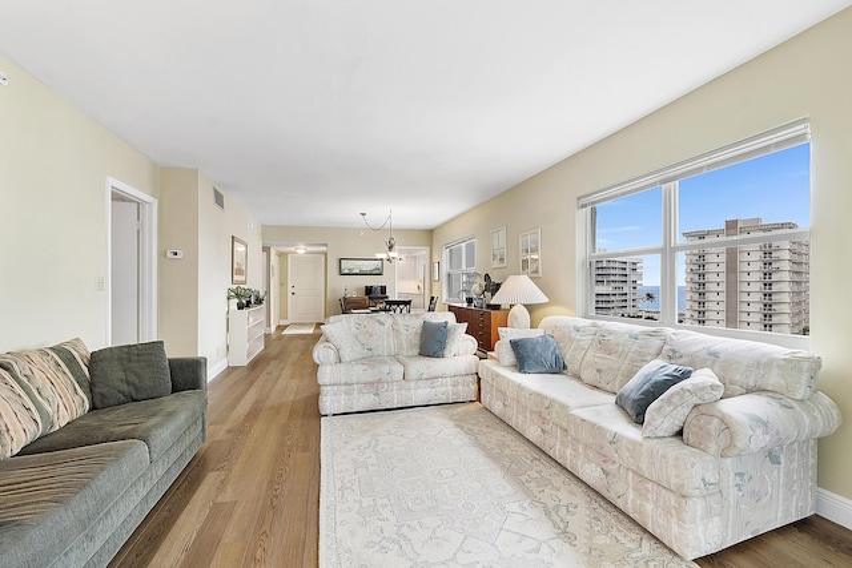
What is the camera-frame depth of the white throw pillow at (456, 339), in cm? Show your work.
Opposite edges: (456, 322), (450, 357)
Real span across the line of sight: about 36.3 cm
Span in the image = sqrt((456 - 450)^2 + (357 - 322)^2) = 36 px
Focal length: about 390 px
Distance = focal length * real span / span in the image = 390 * 36.3 / 36 = 393.2 cm
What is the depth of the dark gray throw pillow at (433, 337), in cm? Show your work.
Opposite edges: (433, 321), (433, 358)
Real span across the line of sight: about 38.3 cm
Span in the image = 358 - 321 = 37 px
Distance = focal length * real span / span in the image = 390 * 38.3 / 37 = 403.7 cm
